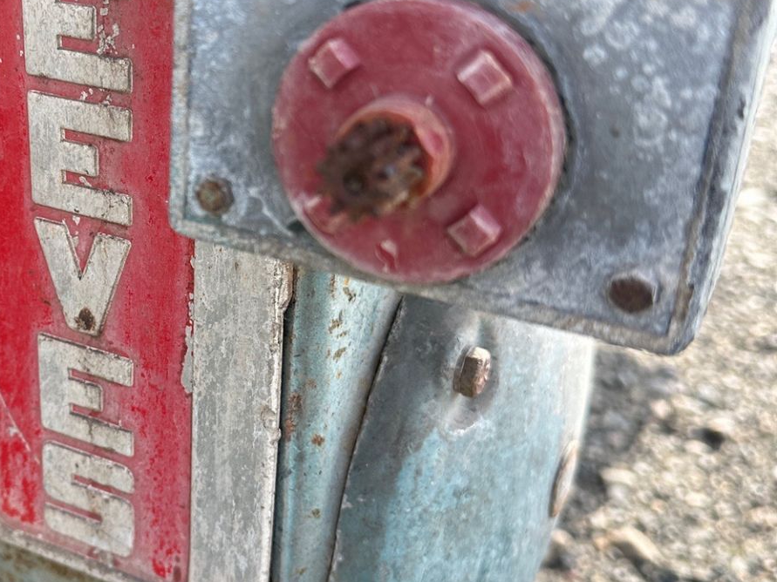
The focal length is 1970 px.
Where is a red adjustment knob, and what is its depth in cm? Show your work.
Pixel: (419, 138)
Edges: (298, 51), (536, 219)
Size in the image = sqrt((536 - 298)^2 + (219 - 51)^2) = 291 px
Actual size: about 6.4 cm
Distance = focal length * actual size / size in the image = 1970 * 6.4 / 291 = 43.3 cm
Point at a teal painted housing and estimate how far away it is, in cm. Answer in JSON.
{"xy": [358, 524], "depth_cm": 59.1}
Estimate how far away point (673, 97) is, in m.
0.425
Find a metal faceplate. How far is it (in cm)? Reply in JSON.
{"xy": [72, 174], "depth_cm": 57.9}
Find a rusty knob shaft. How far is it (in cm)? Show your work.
Pixel: (385, 159)
Edges: (330, 197), (441, 118)
Size in the image = sqrt((441 - 330)^2 + (197 - 118)^2) = 136 px
Actual size: about 3.0 cm
Distance = focal length * actual size / size in the image = 1970 * 3.0 / 136 = 43.5 cm
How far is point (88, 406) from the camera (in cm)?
61.1
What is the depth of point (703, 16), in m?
0.417
